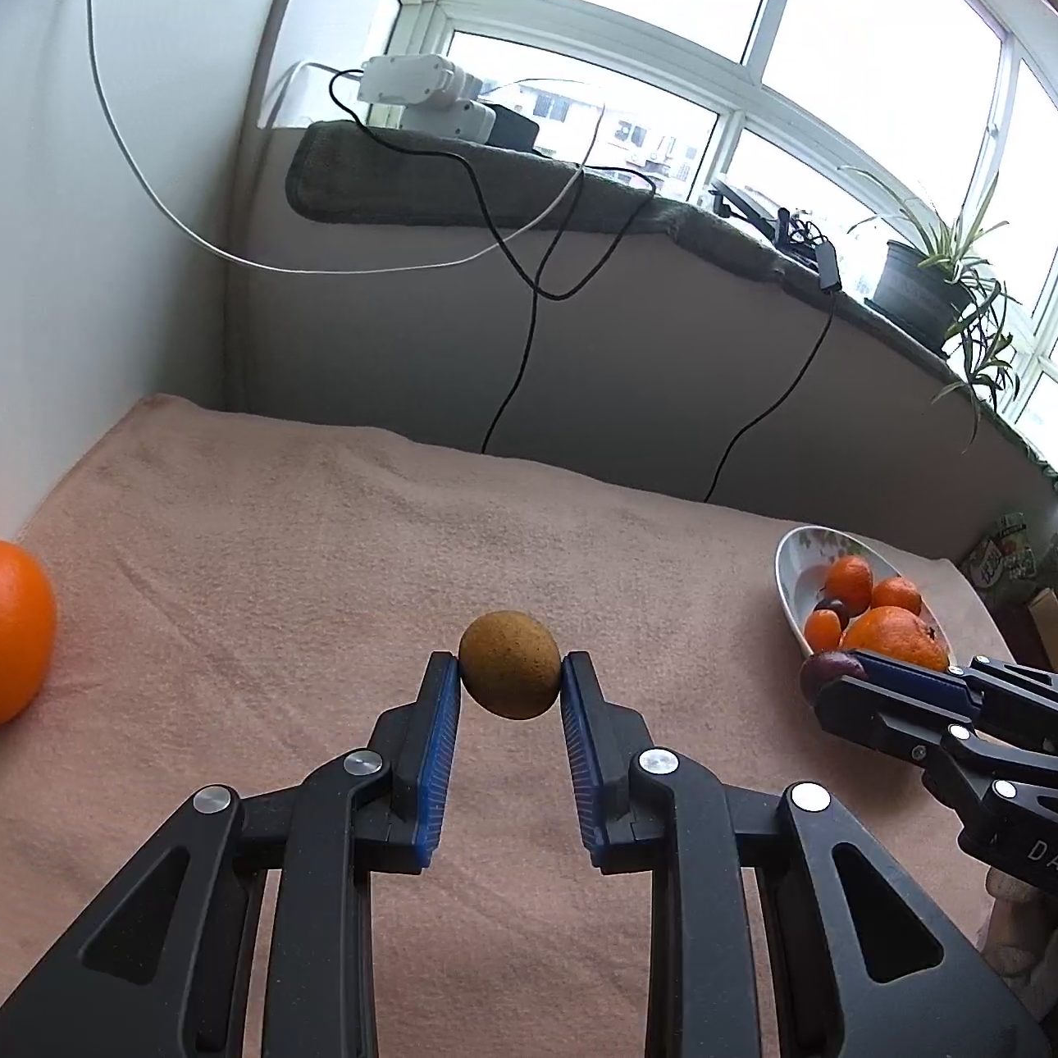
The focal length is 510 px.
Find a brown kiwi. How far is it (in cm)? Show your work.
Pixel: (508, 664)
Opposite edges: (509, 610), (509, 719)
Span in the image = 719 − 610 = 109 px
Actual span ≈ 2.6 cm
Distance = focal length × actual span / span in the image = 510 × 2.6 / 109 = 12.2 cm
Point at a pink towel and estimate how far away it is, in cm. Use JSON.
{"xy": [324, 549], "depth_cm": 22.8}
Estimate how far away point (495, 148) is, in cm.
30.3
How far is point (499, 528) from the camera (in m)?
0.269
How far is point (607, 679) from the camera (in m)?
0.217
